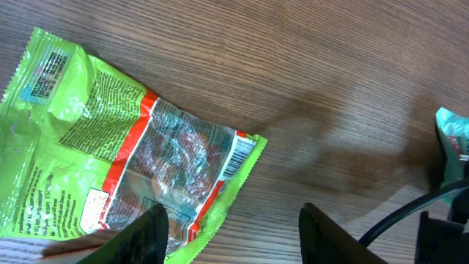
L/R of the green packet at [108, 153] w.r.t. gripper:
left
forward TCP travel left to the barcode:
9.7 centimetres
the green packet at [108, 153] approach depth from the fingertips:
6.9 centimetres
the barcode left-right offset from the jaws:
right: 0.7 centimetres
